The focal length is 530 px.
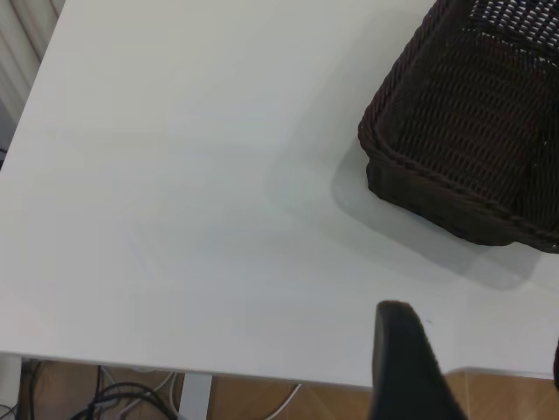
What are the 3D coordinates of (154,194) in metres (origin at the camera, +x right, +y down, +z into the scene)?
(-0.127, -0.021, 0.521)

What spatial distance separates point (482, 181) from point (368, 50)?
19.8cm

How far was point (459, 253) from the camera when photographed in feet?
1.663

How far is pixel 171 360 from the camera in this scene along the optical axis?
45.4cm

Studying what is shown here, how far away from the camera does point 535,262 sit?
506 mm

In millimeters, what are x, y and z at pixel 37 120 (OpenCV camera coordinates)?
(-253, -98, 553)

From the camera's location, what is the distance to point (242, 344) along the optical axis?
0.462 meters

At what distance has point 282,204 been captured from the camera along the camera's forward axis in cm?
52.2

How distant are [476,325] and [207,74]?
0.373 metres

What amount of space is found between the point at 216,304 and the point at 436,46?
1.086 ft

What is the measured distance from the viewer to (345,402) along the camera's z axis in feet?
3.837

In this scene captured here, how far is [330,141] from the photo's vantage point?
1.821ft

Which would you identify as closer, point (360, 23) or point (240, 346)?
point (240, 346)

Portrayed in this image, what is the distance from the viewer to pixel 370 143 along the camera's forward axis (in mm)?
440

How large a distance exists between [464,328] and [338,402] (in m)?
0.759

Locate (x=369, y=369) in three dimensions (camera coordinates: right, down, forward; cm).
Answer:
(7.1, 13.0, 45.7)

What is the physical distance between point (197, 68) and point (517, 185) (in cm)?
35.5

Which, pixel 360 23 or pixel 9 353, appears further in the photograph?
pixel 360 23

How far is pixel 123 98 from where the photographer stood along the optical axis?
1.863 ft

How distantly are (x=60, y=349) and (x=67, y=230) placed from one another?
4.33 inches
